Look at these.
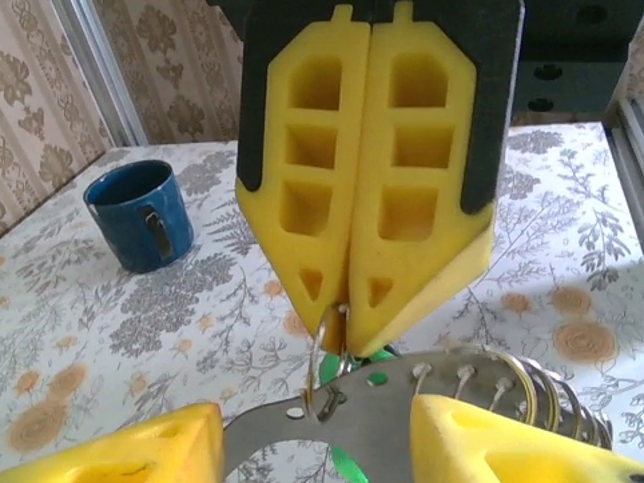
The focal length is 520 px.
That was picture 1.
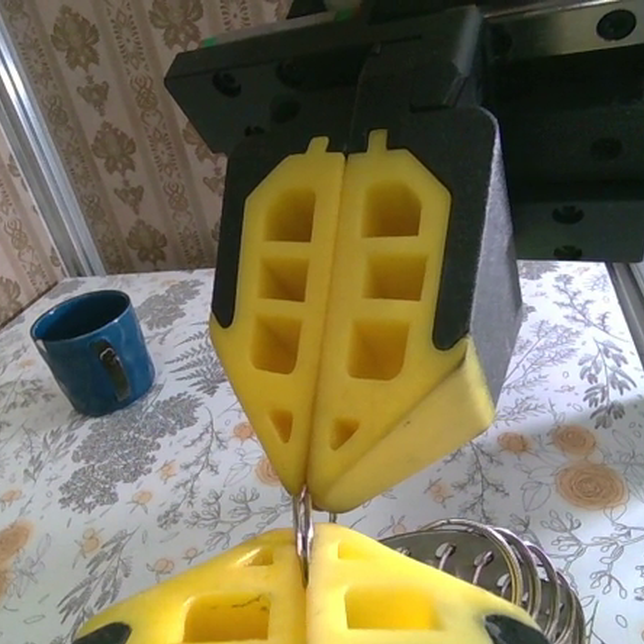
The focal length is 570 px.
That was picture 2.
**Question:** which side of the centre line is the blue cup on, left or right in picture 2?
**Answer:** Left

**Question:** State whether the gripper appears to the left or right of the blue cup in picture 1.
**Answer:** Right

